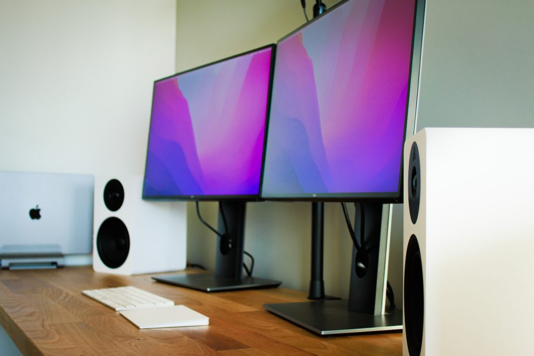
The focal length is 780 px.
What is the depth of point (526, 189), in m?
0.970
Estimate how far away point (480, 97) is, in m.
1.377
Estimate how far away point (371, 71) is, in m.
1.329
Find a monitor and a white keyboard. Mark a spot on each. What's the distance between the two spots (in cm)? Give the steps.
Monitor: at (213, 151), depth ≈ 180.9 cm
White keyboard: at (126, 298), depth ≈ 154.8 cm
Offset in the image plane ≈ 33.6 cm
Depth offset = 180.9 − 154.8 = 26.1 cm
Straight-line distance = √(offset in the image plane² + depth offset²) = √(33.6² + 26.1²) = 42.5 cm
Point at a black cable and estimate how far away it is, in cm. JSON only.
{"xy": [350, 225], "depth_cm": 143.4}
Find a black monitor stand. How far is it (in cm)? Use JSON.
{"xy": [359, 291], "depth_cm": 138.3}
